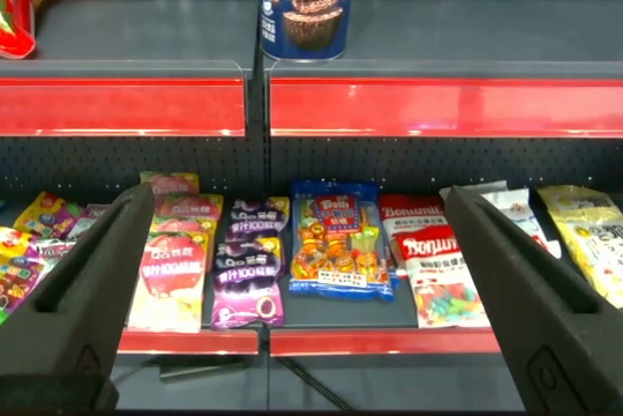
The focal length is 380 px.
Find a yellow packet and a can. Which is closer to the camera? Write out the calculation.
Yellow packet: at (603, 243), depth ≈ 66.0 cm
Can: at (304, 23), depth ≈ 25.1 cm
Comparison: 25.1 < 66.0
Closer to the camera: can
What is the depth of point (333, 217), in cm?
66.6
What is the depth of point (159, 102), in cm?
26.8
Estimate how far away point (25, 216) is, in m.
0.673
